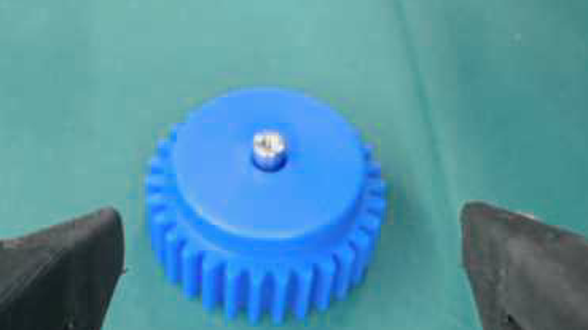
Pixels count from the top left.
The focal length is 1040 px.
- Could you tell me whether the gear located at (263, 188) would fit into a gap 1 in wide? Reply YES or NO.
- NO
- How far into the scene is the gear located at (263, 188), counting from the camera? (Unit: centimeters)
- About 37.3 cm
